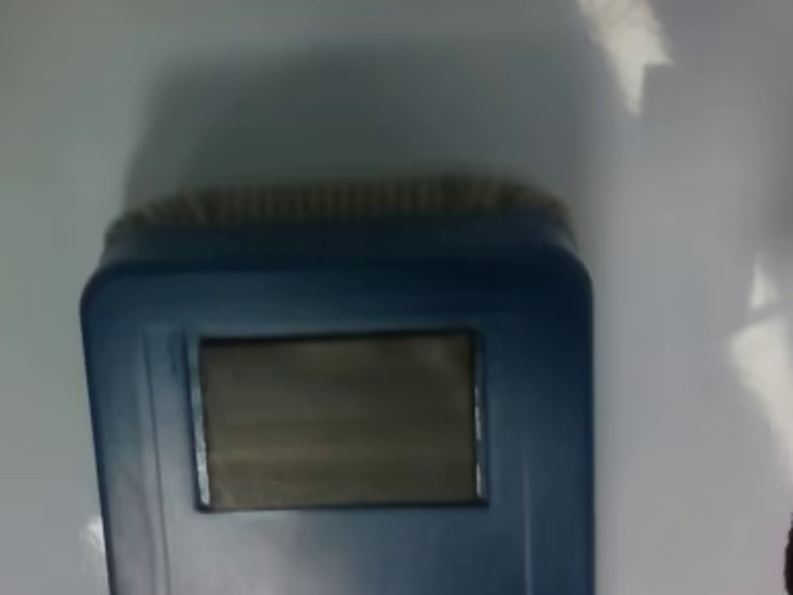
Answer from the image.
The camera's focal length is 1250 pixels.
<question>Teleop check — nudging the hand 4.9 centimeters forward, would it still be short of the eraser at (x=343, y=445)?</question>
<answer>no</answer>
